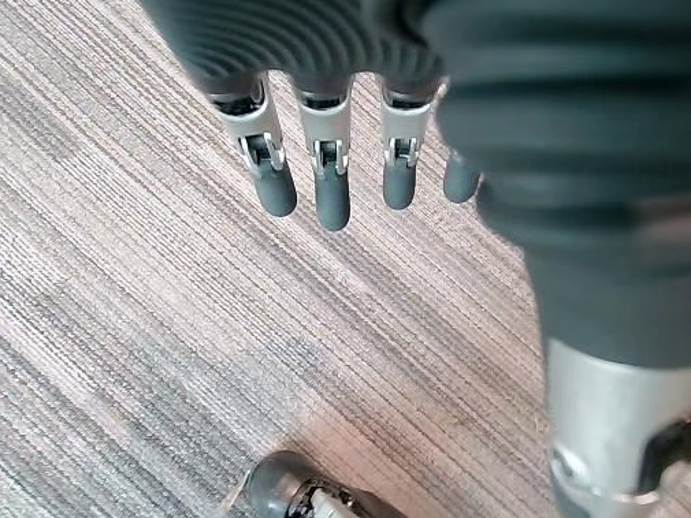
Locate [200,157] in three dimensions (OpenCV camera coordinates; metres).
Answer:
(-0.156, -0.109, 0.459)

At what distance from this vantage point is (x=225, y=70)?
0.285ft

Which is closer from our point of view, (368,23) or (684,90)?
(684,90)

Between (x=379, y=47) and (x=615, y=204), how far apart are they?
4.8 centimetres

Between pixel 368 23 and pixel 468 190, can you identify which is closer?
pixel 368 23

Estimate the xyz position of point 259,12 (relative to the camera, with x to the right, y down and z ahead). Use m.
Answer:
(-0.014, -0.040, 0.069)

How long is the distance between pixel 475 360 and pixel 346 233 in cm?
19.3

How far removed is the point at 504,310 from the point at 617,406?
41.4 centimetres

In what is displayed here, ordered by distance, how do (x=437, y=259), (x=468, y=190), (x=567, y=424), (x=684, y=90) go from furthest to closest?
(x=437, y=259)
(x=468, y=190)
(x=567, y=424)
(x=684, y=90)

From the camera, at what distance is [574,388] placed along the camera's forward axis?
0.202ft

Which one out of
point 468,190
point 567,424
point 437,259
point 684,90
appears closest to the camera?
point 684,90

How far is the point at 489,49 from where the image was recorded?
0.05 metres

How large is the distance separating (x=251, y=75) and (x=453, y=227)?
0.41m

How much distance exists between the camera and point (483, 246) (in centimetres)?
47.2

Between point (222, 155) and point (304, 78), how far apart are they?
15.95 inches

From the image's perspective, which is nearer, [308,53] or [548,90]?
[548,90]

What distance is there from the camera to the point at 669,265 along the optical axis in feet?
0.15

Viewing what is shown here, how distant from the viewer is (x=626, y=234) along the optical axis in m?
0.05

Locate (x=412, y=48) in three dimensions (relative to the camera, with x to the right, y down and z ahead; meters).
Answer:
(0.011, -0.035, 0.070)

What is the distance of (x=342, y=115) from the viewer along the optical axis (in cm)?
12.2

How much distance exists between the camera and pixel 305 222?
453 millimetres

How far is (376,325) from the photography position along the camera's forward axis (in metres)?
0.42

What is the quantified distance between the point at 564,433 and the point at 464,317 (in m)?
0.38
